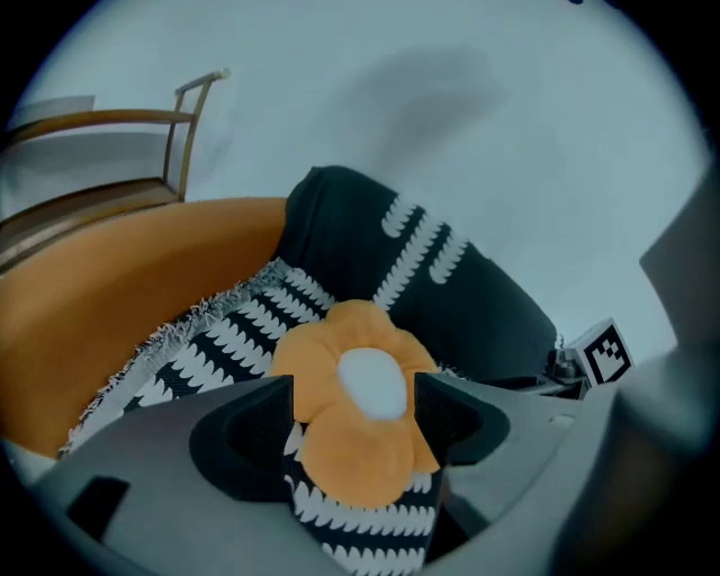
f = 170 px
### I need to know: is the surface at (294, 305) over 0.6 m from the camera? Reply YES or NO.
NO.

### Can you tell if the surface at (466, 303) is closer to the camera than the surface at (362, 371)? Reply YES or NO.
NO.

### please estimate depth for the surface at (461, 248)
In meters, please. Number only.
0.319

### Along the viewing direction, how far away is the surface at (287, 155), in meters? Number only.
0.355

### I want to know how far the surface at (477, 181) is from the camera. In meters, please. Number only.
0.283

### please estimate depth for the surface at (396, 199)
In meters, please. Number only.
0.320

